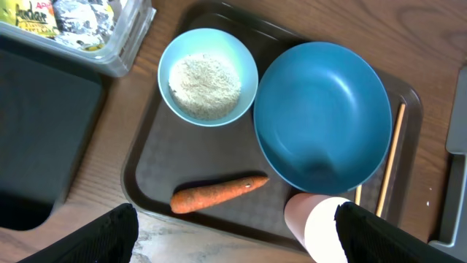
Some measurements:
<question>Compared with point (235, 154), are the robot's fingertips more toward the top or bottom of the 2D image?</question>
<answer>bottom</answer>
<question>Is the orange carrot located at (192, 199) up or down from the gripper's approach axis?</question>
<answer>down</answer>
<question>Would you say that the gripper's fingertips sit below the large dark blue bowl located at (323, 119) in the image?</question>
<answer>yes</answer>
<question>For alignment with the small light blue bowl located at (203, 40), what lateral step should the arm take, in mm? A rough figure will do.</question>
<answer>left by 40mm</answer>
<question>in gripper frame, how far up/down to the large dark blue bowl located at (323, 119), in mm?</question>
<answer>down by 68mm</answer>
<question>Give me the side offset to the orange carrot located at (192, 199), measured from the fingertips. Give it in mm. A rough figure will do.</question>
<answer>left by 51mm</answer>
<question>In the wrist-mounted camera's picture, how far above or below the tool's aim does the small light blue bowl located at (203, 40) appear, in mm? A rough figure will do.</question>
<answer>up by 44mm</answer>
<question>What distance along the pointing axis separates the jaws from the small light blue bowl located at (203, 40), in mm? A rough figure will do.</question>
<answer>249mm</answer>
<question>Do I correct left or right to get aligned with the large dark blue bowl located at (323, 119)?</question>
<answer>right</answer>
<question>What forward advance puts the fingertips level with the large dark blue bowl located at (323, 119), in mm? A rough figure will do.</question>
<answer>260mm</answer>
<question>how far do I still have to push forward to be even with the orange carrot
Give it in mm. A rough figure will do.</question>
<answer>150mm</answer>
